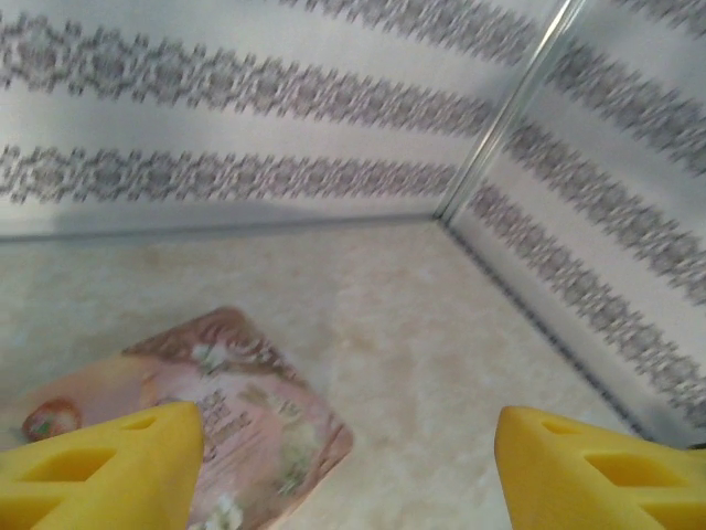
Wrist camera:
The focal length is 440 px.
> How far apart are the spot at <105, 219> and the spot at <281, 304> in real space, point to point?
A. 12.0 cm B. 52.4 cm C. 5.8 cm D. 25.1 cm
D
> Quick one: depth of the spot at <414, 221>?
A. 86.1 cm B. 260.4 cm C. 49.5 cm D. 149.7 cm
A
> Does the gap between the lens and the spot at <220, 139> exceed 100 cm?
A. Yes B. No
B
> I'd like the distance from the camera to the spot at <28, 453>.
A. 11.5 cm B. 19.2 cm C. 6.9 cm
C
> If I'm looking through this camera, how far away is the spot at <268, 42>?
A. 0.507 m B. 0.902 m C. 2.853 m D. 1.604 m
A
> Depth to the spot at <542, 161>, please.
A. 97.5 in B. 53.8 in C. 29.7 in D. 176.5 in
C
